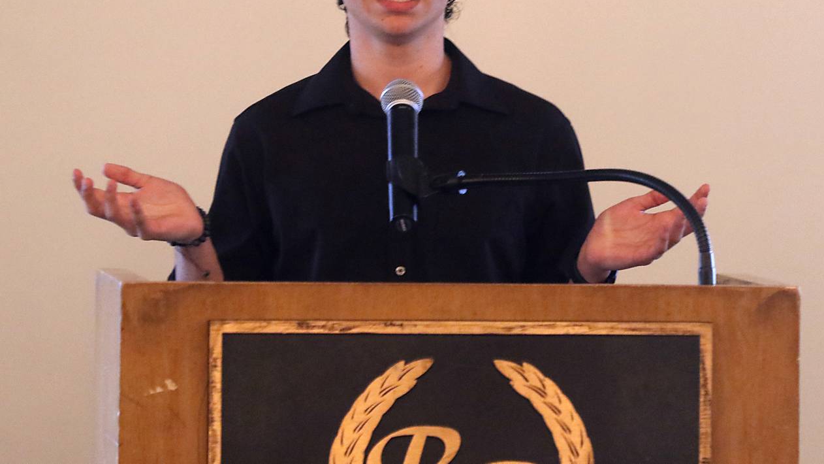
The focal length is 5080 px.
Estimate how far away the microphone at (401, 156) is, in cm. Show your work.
Opposite edges: (401, 79), (404, 232)
Real span across the view ≈ 13.9 cm
Span in the image = √((404 − 401)² + (232 − 79)²) = 153 px
Depth = focal length × real span ÷ span in the image = 5080 × 13.9 ÷ 153 = 461.5 cm
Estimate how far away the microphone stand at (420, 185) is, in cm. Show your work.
Opposite edges: (386, 179), (709, 233)
Real span across the view ≈ 29.6 cm
Span in the image = √((709 − 386)² + (233 − 179)²) = 327 px
Depth = focal length × real span ÷ span in the image = 5080 × 29.6 ÷ 327 = 459.8 cm
